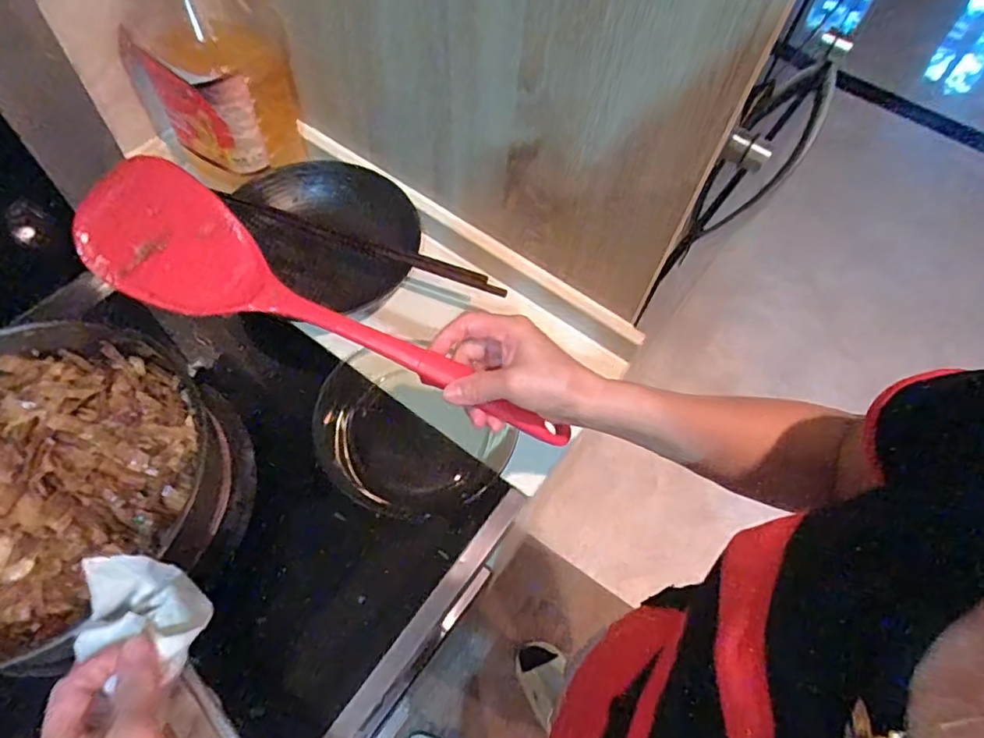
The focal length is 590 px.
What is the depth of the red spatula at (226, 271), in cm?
41.6
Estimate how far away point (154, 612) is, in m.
0.34
